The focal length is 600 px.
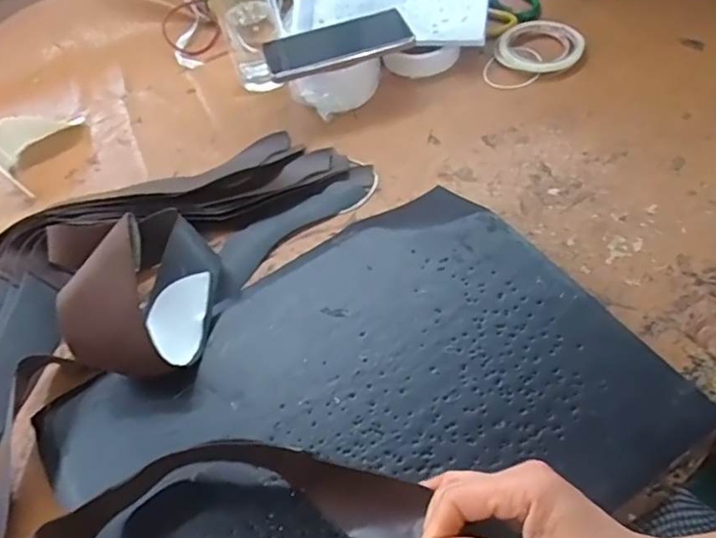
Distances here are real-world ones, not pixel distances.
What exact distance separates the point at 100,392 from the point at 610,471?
38.7 centimetres

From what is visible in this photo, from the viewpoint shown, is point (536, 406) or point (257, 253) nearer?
point (536, 406)

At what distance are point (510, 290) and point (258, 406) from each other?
218 millimetres

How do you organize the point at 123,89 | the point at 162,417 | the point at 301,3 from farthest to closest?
the point at 123,89, the point at 301,3, the point at 162,417

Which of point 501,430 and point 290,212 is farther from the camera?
point 290,212

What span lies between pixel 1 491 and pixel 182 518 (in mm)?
139

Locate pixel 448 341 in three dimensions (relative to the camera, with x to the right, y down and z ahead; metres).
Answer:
(0.071, 0.056, 0.464)

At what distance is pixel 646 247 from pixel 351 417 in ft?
0.970

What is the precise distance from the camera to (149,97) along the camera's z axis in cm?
75.5

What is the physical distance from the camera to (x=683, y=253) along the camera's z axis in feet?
1.659

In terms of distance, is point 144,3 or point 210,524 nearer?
point 210,524

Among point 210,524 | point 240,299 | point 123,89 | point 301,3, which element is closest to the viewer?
point 210,524

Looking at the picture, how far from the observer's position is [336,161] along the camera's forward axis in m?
0.633

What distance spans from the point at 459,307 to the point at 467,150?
0.686ft

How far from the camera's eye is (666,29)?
68.8 cm

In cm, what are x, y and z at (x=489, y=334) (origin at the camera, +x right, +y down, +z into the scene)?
(10.2, 5.1, 46.1)

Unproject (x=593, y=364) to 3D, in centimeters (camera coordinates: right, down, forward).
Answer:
(17.1, 7.0, 43.2)

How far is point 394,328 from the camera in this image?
47.9 cm

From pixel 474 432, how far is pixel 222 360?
207mm

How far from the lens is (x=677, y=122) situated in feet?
1.989

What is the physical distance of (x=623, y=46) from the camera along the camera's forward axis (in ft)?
2.233

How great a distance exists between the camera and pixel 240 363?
0.478m

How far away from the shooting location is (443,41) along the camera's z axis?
0.695m
